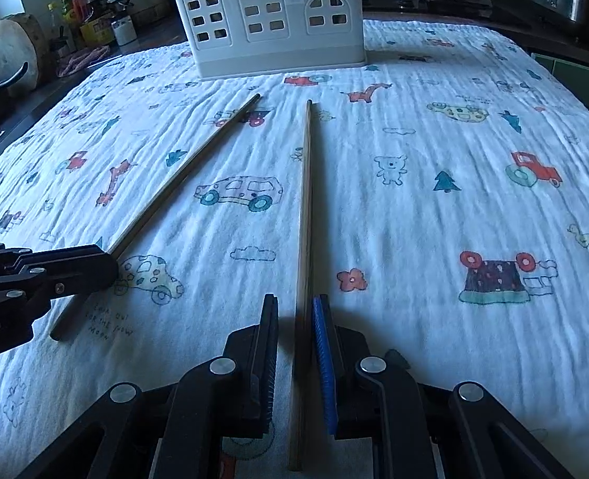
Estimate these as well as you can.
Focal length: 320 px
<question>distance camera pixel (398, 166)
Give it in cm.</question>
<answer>Approximately 18.2 centimeters</answer>
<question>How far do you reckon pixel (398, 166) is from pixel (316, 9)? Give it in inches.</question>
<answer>Approximately 7.7 inches</answer>
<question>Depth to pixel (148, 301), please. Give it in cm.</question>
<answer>Approximately 14.3 centimeters</answer>
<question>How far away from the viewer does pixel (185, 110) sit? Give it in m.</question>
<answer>Approximately 0.273 meters</answer>
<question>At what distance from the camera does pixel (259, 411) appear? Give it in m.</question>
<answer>Approximately 0.069 meters</answer>
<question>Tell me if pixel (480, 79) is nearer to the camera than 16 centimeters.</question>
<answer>No</answer>
